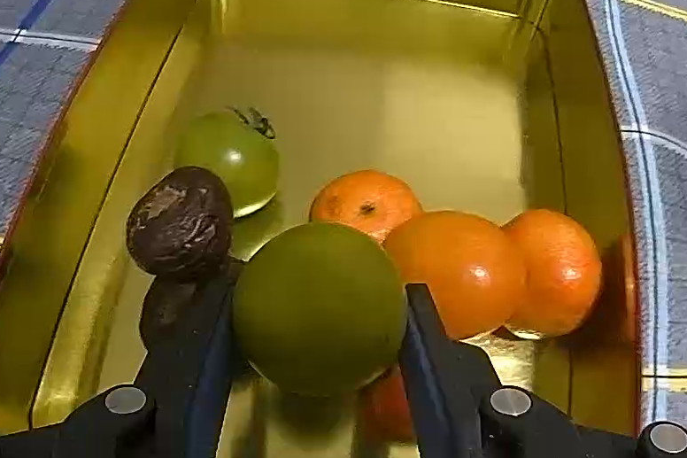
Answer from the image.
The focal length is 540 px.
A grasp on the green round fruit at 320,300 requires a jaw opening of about 3 cm.
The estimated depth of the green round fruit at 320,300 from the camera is 10 cm.
